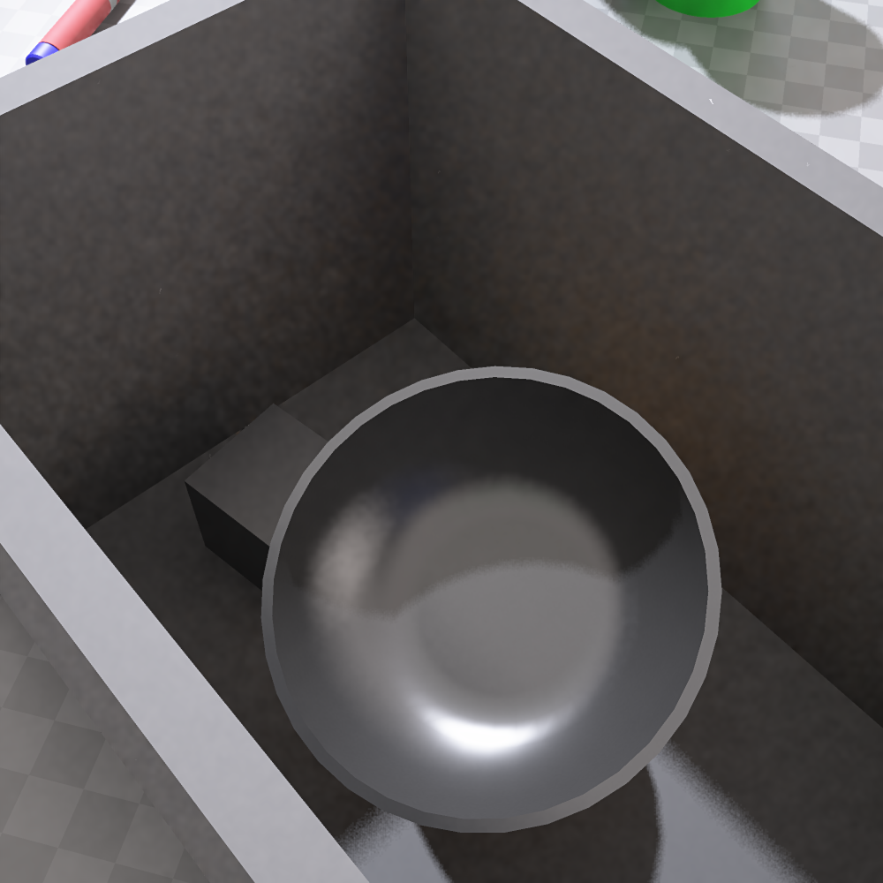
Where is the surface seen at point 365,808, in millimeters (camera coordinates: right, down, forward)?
(-23, 111, 351)

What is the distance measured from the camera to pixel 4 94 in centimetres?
28.8

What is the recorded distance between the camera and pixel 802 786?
1.166 feet

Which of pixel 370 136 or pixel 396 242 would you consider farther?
pixel 396 242

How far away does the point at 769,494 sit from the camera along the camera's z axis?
0.345m

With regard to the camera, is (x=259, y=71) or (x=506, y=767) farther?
(x=259, y=71)

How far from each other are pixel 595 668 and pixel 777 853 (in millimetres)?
102

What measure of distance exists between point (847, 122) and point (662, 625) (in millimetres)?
352

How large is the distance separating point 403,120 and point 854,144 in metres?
0.252

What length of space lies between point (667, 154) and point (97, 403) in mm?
194

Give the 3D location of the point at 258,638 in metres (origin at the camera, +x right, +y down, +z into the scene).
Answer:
(-0.061, 0.065, 0.384)

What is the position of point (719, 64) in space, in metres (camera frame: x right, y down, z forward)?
(0.136, -0.185, 0.569)

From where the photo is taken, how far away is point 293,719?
281 millimetres

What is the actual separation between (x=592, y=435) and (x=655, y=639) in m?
0.053

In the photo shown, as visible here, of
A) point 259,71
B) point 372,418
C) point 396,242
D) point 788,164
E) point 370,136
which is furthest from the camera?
point 396,242

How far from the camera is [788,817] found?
350mm

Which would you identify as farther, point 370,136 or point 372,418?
point 370,136

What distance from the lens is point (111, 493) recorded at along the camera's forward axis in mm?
406

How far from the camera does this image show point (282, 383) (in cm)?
43.4

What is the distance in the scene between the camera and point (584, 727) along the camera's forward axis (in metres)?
0.284

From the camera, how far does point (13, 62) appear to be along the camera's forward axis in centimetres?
57.0

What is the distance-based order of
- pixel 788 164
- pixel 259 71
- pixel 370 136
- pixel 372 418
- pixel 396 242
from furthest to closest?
pixel 396 242 > pixel 370 136 > pixel 259 71 > pixel 372 418 > pixel 788 164

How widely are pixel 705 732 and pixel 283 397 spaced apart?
0.194 m
